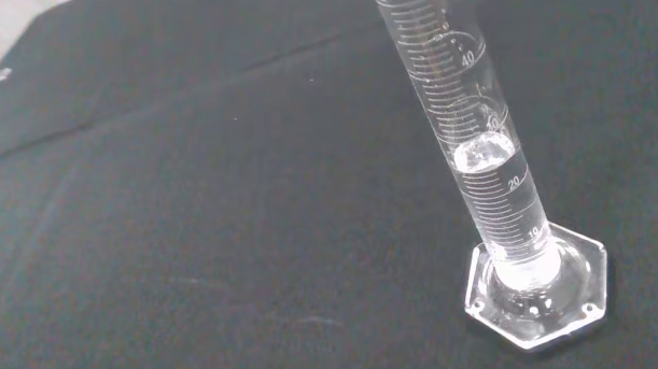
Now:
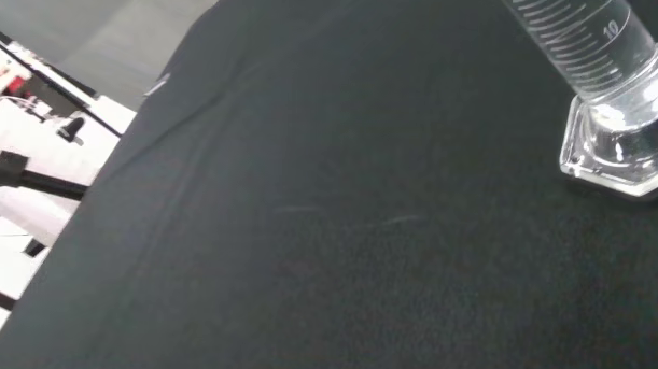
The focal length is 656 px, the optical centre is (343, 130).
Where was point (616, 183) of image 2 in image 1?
[508, 334]
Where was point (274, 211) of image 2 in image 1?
[172, 279]
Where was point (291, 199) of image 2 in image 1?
[192, 271]
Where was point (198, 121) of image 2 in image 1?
[59, 145]
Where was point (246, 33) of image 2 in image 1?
[114, 55]
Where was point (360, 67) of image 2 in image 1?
[262, 144]
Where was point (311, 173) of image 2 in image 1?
[214, 248]
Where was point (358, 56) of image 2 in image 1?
[258, 131]
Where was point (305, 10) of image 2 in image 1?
[190, 54]
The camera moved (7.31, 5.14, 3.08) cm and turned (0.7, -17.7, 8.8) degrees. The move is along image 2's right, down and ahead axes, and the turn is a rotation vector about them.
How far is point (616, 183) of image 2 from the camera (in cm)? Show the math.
Match in image 1: (508, 334)
Lens distortion: small
With the camera's turn undone = (508, 334) rotated by (-0.7, 17.7, -8.8) degrees = (788, 325)
Disparity in x = 788 - 616 = 172 px
Pixels from centre = 788 - 343 = 445 px
Depth = (focal length * move right - pixels from centre * move ahead) / disparity = (656 * 7.31 - 445 * 3.08) / 172 = (4795.36 - 1370.6) / 172 = 3424.76 / 172 = 19.9 cm
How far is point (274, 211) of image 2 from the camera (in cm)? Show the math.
Match in image 1: (172, 279)
Lens distortion: small
With the camera's turn undone = (172, 279) rotated by (-0.7, 17.7, -8.8) degrees = (402, 292)
Disparity in x = 402 - 274 = 128 px
Pixels from centre = 402 - 343 = 59 px
Depth = (focal length * move right - pixels from centre * move ahead) / disparity = (656 * 7.31 - 59 * 3.08) / 128 = (4795.36 - 181.72) / 128 = 4613.64 / 128 = 36.0 cm
